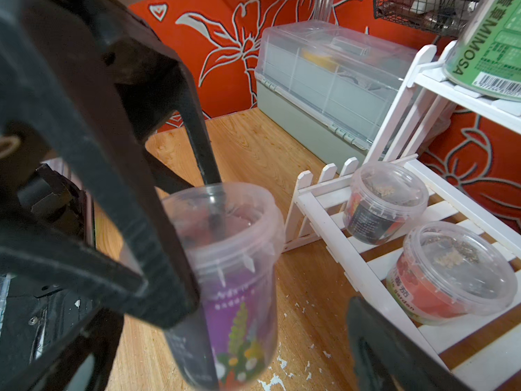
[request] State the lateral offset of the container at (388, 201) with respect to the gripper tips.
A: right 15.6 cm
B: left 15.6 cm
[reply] A
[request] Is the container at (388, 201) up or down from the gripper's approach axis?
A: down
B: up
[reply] A
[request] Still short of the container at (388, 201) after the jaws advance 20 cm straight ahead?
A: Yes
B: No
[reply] B
